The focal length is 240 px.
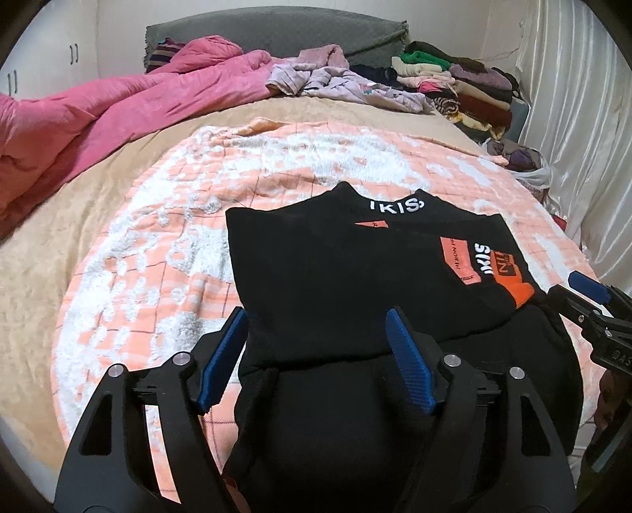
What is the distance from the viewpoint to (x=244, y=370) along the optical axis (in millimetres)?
159

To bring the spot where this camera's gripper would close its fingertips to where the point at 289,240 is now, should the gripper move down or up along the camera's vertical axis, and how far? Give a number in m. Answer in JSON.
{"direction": "up", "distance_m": 0.045}

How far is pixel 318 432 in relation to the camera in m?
0.130

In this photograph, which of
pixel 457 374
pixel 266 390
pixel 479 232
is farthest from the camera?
pixel 479 232

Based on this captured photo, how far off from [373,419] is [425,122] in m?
0.961

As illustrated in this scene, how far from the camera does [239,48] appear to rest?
1.164 m

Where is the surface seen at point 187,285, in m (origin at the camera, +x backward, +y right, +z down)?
(-0.207, -0.122, 0.033)

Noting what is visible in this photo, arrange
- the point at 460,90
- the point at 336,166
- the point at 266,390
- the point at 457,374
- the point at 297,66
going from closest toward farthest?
the point at 457,374 < the point at 266,390 < the point at 336,166 < the point at 297,66 < the point at 460,90

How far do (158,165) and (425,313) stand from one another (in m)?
0.498

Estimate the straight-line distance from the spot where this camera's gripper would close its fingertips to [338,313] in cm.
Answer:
6.5

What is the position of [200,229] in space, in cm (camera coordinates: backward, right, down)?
(-26.4, -13.6, -2.6)

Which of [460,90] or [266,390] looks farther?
[460,90]

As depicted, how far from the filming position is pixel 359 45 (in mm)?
1370

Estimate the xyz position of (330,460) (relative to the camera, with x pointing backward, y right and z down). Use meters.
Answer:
(-0.116, 0.010, 0.139)

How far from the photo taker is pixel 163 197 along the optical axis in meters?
0.301

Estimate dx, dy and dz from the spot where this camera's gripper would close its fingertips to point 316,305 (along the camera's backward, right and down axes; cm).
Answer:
(-6.2, 0.1, 0.9)

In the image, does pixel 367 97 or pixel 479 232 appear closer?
pixel 479 232

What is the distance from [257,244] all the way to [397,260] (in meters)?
0.137

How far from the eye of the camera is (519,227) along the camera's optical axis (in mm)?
351

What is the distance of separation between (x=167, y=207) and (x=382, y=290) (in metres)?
0.268

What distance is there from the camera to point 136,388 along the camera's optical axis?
5.4 centimetres

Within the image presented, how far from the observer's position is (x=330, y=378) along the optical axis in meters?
0.160

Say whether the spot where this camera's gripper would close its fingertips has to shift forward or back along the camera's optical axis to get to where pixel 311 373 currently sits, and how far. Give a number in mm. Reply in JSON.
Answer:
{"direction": "forward", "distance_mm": 31}

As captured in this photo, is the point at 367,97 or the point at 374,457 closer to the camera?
the point at 374,457

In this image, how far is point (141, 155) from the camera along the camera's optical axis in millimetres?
438

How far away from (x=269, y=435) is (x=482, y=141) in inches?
77.43

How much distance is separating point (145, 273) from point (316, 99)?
2.806 feet
